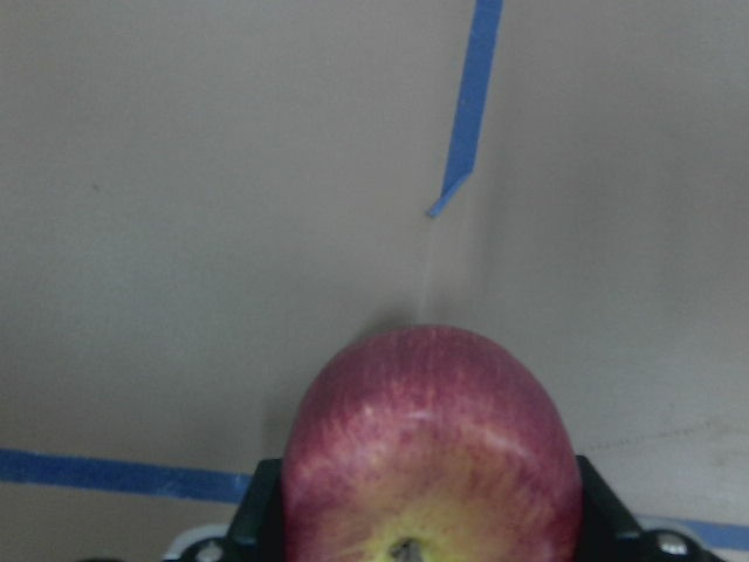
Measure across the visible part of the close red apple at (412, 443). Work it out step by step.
Physical span ≈ 7.1 cm
Edge pixels: (288, 443), (569, 443)
Apparent span = 569 - 288 = 281 px
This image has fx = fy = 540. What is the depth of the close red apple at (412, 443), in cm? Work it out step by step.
Distance = focal length * physical span / apparent span = 540 * 7.1 / 281 = 13.6 cm
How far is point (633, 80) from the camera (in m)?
0.195
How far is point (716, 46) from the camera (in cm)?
19.9
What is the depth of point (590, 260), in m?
0.194
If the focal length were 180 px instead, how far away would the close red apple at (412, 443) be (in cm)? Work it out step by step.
Distance = focal length * physical span / apparent span = 180 * 7.1 / 281 = 4.5 cm
